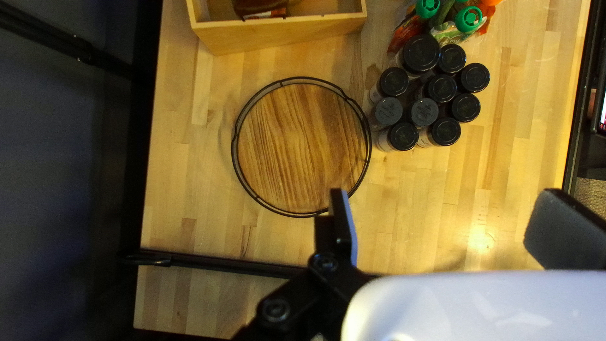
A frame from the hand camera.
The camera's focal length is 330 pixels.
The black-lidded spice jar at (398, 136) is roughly 0.040 m across.
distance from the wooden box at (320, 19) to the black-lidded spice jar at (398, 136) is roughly 0.219 m
